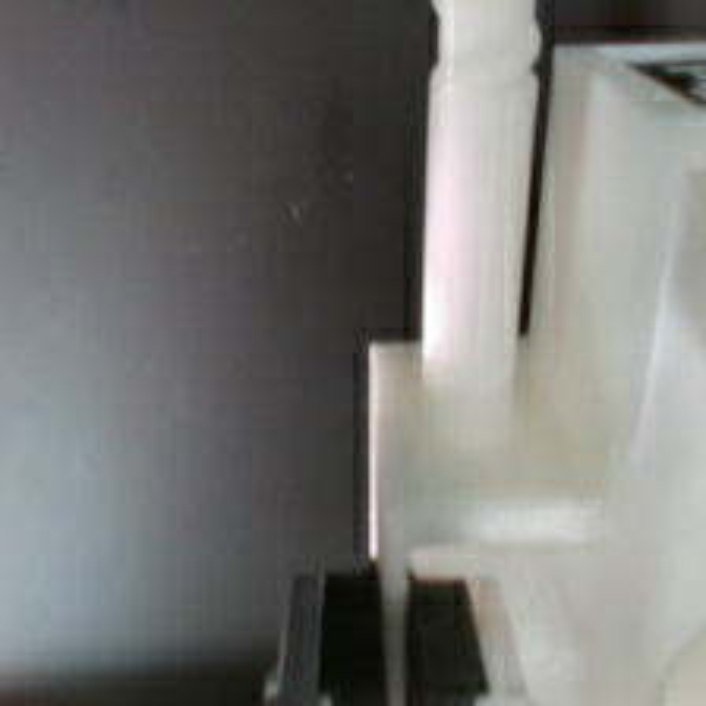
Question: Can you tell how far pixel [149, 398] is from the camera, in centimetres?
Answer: roughly 14.4 centimetres

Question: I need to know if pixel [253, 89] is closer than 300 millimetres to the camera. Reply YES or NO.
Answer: YES

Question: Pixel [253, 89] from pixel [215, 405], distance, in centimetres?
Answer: roughly 5.2 centimetres

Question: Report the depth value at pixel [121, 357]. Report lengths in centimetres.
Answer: roughly 14.1 centimetres

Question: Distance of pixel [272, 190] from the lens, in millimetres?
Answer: roughly 127 millimetres

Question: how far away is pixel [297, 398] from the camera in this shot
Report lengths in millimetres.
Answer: roughly 142 millimetres

